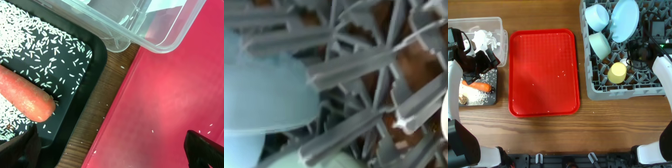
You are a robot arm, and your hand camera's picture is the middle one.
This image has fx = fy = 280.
Checking: how far is the spot at pixel (x=292, y=91) from my camera right now in cm?

14.5

Please report the distance between the lens and the spot at pixel (x=290, y=26). Use cm.

25.0

Distance of the spot at pixel (x=396, y=97) from the lens in cm?

19.7

How far would I have to move to get from the spot at pixel (x=292, y=91) to the spot at pixel (x=402, y=11) in a straight line in cm?

9.8

